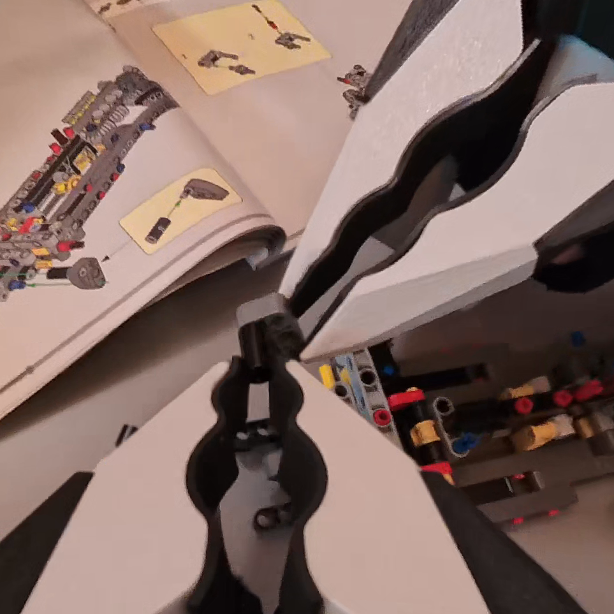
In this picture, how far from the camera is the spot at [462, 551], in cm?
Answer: 7.5 centimetres
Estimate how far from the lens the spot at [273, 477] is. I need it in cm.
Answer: 16.5 centimetres
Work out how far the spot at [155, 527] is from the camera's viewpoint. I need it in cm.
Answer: 7.6 centimetres
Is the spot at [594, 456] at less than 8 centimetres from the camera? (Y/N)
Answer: N
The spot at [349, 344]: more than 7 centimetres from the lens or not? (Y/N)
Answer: Y
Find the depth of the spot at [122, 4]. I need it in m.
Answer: 0.317 metres
